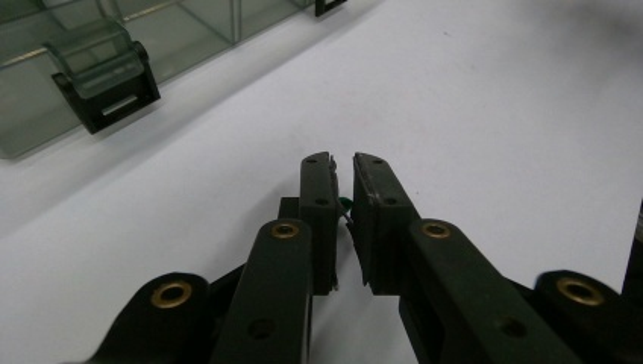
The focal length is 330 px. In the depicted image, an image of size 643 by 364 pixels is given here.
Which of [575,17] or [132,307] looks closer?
[132,307]

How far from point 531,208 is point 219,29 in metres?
0.15

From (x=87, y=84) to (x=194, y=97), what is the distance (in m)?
0.04

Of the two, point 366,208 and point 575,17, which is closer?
point 366,208

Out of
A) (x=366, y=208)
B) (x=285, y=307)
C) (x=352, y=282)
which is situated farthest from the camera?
(x=352, y=282)

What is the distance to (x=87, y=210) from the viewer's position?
0.325ft

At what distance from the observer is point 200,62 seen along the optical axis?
0.459 ft

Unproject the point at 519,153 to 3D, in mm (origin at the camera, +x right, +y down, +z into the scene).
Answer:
(90, -12, 148)

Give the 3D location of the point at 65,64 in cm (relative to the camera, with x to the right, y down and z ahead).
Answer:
(-7.0, -3.2, 9.0)

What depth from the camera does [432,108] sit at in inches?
6.01

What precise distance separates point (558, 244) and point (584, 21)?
0.19 metres

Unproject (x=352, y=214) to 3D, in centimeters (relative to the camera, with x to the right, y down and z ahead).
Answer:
(1.0, 1.0, 9.7)

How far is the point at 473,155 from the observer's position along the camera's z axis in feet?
0.47

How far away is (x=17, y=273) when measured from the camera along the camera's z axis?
87 mm

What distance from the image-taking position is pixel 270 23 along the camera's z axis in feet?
0.52

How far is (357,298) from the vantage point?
0.330ft

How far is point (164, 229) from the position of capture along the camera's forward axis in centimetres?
10.0

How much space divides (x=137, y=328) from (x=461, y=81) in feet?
0.56

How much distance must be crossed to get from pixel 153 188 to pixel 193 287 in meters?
0.06

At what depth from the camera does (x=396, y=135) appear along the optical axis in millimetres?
139

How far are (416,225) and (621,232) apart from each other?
0.12m

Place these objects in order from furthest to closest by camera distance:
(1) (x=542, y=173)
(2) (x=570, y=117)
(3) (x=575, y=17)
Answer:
(3) (x=575, y=17) > (2) (x=570, y=117) > (1) (x=542, y=173)

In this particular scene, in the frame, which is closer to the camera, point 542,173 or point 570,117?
point 542,173
